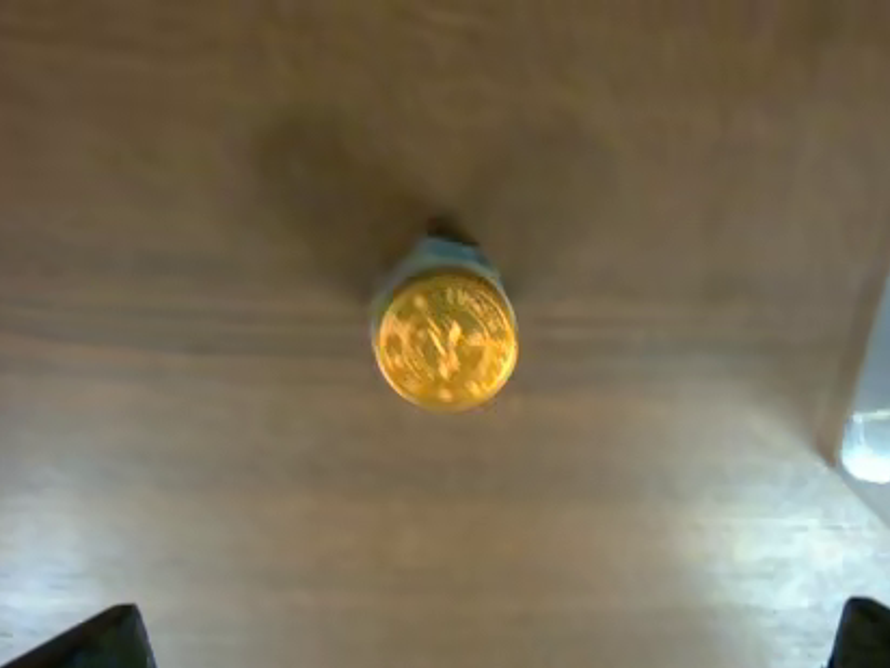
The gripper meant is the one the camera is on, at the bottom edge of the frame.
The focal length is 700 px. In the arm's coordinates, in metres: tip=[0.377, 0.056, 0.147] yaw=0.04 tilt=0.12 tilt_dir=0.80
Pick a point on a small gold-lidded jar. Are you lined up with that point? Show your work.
Small gold-lidded jar: pixel (441, 310)
Going straight down, the gripper lands at: (462, 369)
Gap right in the image ≈ -0.005 m
Gap up in the image ≈ 0.016 m
Image right, in the arm's axes = (cos(yaw), sin(yaw)) = (cos(0.04), sin(0.04)) = (0.999, 0.040)
Image up, in the arm's axes = (-sin(yaw), cos(yaw)) = (-0.040, 0.999)
Move = gap right · image right + gap up · image up = -0.005 · (0.999, 0.040) + 0.016 · (-0.040, 0.999) = (-0.006, 0.016) m
Goal = tip + move = (0.377, 0.056) + (-0.006, 0.016) = (0.371, 0.072) m
Distance to move = √((-0.006)² + 0.016²) = 0.017 m
Lined up (within 0.02 m)? 0.017 < 0.02, so yes
